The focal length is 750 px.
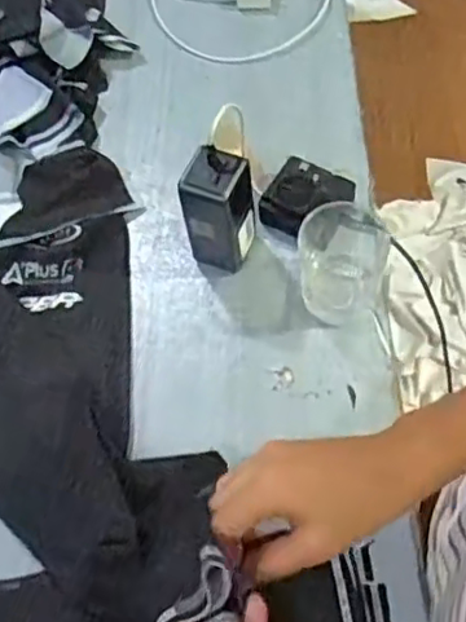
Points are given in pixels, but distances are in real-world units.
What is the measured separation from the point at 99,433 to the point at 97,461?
0.025 m

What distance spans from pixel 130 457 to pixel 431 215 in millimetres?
1081

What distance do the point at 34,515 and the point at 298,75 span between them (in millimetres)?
566

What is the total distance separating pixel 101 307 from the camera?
745mm

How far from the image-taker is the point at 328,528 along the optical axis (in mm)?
422

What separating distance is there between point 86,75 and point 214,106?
0.152 meters

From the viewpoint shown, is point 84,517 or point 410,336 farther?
point 410,336

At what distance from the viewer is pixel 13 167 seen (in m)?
0.813

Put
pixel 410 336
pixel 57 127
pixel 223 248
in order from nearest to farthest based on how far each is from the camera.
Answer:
1. pixel 223 248
2. pixel 57 127
3. pixel 410 336

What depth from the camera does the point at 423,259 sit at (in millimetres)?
1484

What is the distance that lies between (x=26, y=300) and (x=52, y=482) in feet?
0.606

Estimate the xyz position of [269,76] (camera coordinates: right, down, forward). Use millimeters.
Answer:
(44, -284, 885)

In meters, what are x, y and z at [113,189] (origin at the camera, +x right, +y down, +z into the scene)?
(-0.126, -0.128, 0.789)

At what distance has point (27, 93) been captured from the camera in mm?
831

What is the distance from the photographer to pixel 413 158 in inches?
71.66

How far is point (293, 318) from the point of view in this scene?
0.723 m

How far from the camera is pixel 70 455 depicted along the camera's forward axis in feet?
2.210

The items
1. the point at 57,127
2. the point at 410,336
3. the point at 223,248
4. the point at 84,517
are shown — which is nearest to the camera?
the point at 84,517

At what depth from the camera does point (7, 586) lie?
24.95 inches

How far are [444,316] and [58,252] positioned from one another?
35.11 inches

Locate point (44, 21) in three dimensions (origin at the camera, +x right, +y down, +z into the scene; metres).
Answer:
(-0.217, -0.332, 0.836)

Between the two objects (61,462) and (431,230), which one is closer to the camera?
(61,462)

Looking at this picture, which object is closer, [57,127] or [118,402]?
[118,402]
